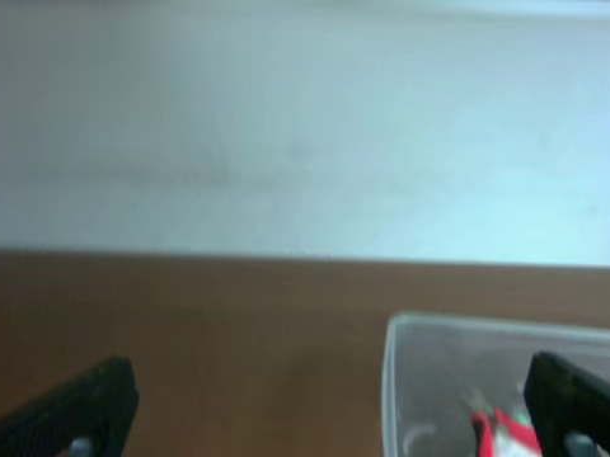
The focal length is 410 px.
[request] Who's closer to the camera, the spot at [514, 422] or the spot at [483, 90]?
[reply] The spot at [514, 422].
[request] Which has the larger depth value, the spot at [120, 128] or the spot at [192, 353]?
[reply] The spot at [120, 128].
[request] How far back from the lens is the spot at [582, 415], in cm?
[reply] ~7.1 cm.
